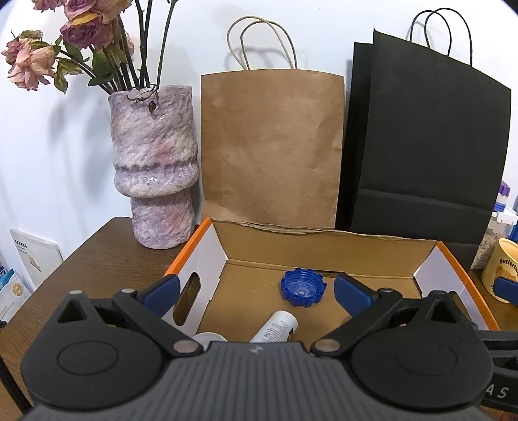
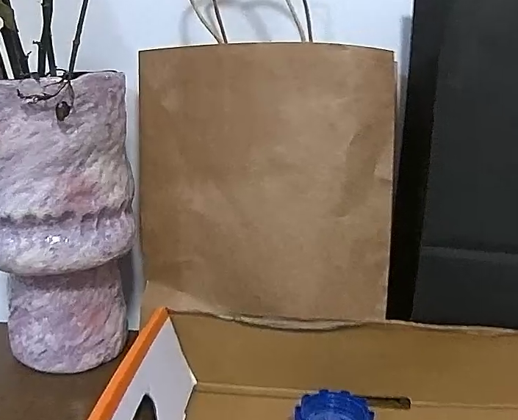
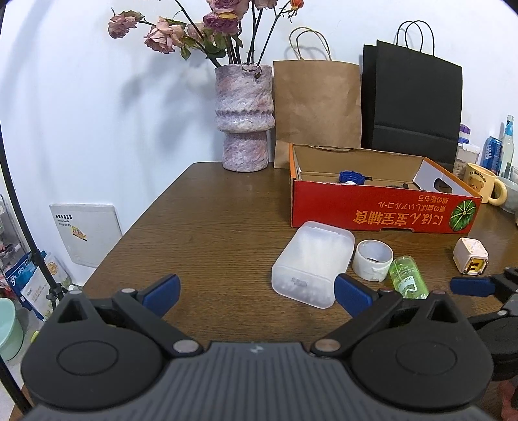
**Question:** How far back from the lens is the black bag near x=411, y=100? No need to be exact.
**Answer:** 16 in

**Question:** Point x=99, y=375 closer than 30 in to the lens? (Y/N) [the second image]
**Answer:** Y

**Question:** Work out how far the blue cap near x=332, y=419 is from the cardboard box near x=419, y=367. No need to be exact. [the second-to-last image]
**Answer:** 3 in

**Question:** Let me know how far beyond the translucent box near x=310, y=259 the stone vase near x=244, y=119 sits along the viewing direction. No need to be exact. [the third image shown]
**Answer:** 10 in

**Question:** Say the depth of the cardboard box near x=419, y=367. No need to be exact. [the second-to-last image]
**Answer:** 15 in

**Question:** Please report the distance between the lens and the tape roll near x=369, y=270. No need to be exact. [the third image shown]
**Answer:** 9 in

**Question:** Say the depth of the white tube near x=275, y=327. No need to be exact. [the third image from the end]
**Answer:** 8 in

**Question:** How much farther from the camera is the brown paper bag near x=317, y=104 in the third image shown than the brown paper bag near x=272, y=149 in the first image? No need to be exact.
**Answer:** 7 in

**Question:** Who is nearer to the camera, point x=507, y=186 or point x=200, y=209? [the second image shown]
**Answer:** point x=507, y=186

